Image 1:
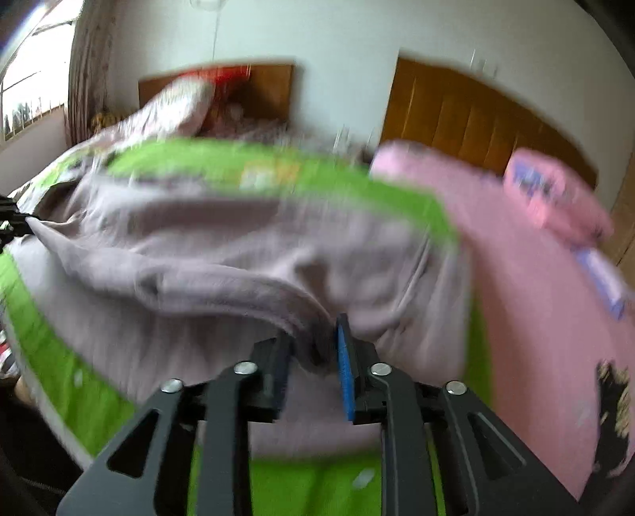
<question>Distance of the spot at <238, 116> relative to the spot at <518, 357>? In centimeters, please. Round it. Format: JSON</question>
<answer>{"estimate_cm": 177}</answer>
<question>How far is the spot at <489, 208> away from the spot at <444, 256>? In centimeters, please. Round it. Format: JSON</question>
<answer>{"estimate_cm": 76}</answer>
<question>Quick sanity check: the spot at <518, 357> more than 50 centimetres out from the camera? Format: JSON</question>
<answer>{"estimate": false}</answer>
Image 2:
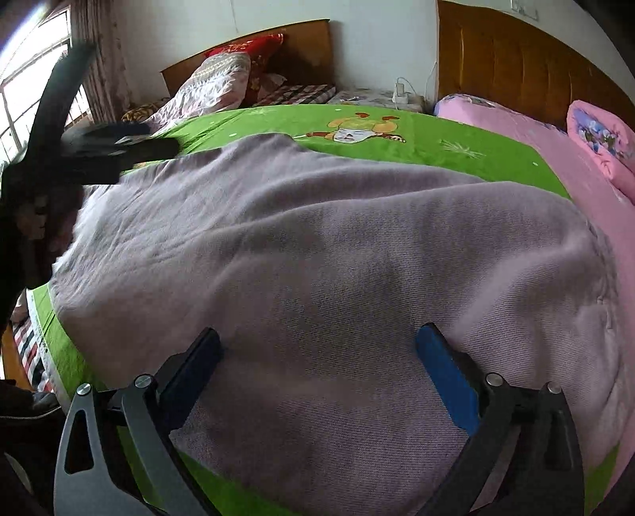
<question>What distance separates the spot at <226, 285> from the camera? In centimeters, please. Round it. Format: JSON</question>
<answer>{"estimate_cm": 14}</answer>
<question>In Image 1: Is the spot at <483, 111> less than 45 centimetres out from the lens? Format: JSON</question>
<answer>{"estimate": false}</answer>
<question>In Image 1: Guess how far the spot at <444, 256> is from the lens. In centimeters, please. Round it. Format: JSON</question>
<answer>{"estimate_cm": 21}</answer>
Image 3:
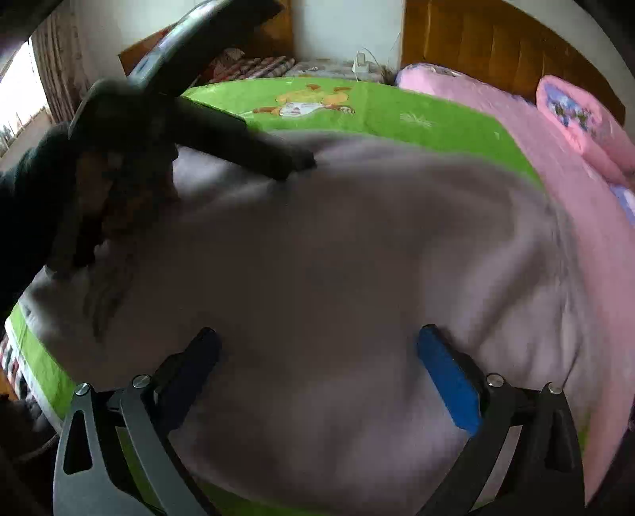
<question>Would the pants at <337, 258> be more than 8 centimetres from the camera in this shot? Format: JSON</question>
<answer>{"estimate": true}</answer>
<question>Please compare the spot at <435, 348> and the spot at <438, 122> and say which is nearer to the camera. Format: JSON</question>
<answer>{"estimate": "spot at <435, 348>"}</answer>
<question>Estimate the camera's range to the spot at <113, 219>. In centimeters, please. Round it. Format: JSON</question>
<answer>{"estimate_cm": 11}</answer>
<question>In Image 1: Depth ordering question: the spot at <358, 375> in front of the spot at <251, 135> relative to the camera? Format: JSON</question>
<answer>{"estimate": true}</answer>
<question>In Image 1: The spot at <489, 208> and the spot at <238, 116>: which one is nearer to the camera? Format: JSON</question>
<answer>{"estimate": "spot at <489, 208>"}</answer>
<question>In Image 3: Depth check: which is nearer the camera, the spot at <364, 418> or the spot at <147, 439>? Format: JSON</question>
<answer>{"estimate": "spot at <147, 439>"}</answer>
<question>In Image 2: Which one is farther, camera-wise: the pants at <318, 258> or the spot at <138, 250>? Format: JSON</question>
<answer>{"estimate": "spot at <138, 250>"}</answer>
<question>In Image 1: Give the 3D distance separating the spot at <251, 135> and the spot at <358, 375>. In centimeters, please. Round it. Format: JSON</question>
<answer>{"estimate_cm": 136}</answer>
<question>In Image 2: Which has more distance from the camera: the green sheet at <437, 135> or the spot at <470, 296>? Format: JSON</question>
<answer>{"estimate": "green sheet at <437, 135>"}</answer>
